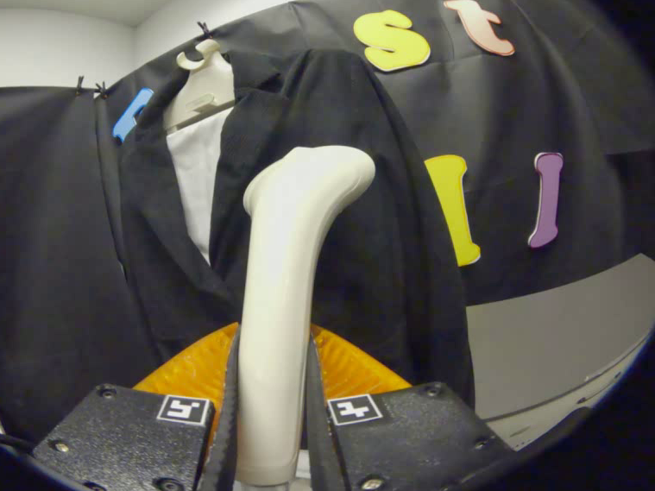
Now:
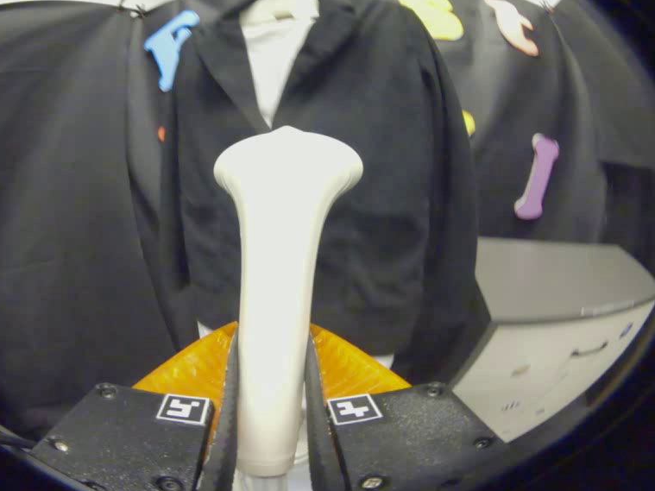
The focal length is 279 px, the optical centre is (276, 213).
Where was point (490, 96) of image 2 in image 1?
[478, 122]
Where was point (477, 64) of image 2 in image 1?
[455, 87]
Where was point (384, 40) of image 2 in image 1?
[321, 119]
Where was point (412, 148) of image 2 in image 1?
[377, 266]
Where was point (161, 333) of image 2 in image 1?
hidden
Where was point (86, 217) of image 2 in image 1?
[90, 316]
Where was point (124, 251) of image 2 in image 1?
[134, 344]
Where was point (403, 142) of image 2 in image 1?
[364, 261]
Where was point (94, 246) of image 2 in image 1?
[103, 342]
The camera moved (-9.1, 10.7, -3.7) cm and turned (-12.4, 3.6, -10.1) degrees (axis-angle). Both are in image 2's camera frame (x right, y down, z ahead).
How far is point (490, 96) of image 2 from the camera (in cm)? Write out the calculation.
In image 1: (478, 122)
Lens distortion: too large to triangulate
Estimated depth ≈ 54.5 cm
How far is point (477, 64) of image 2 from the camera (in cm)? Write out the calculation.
In image 1: (455, 87)
Lens distortion: too large to triangulate
Estimated depth ≈ 52.8 cm
